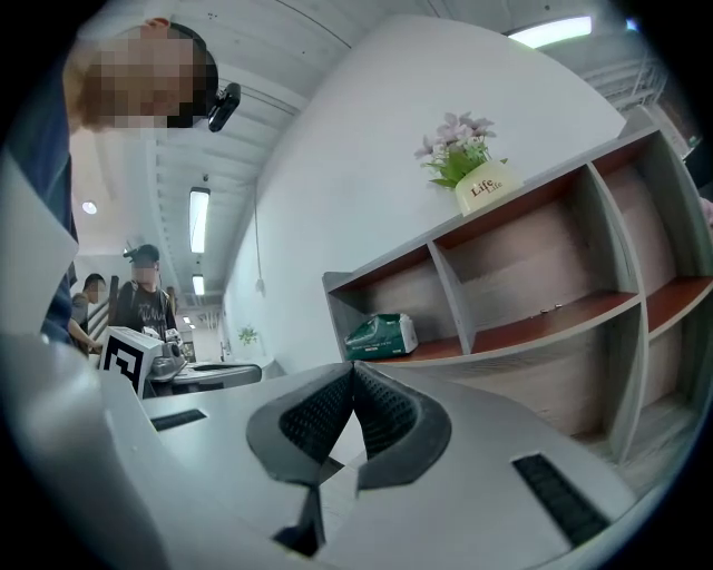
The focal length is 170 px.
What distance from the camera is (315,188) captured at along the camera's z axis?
0.75 m

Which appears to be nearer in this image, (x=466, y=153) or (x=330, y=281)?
(x=466, y=153)

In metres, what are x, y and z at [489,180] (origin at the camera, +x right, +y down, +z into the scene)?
(0.222, -0.171, 0.213)

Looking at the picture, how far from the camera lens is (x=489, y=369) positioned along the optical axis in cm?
31.1

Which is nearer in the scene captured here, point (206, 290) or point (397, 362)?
point (397, 362)

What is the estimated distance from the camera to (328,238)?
2.273ft

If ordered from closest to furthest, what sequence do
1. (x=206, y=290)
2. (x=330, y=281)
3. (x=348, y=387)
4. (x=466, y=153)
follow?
(x=348, y=387) < (x=466, y=153) < (x=330, y=281) < (x=206, y=290)

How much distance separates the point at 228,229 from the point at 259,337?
1773mm

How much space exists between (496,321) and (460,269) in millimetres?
143

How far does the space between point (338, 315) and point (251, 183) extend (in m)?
2.02

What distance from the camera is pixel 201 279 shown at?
113.42 inches

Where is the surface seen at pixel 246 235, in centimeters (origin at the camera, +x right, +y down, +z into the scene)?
(-128.6, -55.6, 173.1)

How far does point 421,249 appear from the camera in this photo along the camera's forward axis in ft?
1.05

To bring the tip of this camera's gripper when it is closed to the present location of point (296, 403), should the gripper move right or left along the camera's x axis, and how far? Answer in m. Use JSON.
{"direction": "left", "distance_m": 0.019}

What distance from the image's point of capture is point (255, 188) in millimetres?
1553

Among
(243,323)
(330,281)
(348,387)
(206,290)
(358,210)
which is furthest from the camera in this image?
(206,290)

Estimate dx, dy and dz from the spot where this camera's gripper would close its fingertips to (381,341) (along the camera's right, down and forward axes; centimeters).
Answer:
(6.3, 8.0, 26.3)

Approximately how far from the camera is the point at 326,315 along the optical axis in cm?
72.4

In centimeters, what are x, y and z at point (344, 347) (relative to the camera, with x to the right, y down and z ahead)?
(-3.3, 18.2, 45.2)

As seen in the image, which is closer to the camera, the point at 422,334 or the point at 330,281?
the point at 422,334

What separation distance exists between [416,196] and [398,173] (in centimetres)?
10.5

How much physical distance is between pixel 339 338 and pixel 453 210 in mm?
447

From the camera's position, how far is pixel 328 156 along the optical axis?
0.69 metres

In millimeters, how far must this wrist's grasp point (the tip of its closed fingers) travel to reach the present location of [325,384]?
30

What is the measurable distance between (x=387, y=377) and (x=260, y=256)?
157.0 cm

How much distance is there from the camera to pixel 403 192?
444 millimetres

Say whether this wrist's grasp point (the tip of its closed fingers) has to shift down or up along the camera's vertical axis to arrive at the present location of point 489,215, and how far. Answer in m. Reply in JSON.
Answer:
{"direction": "up", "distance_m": 0.165}
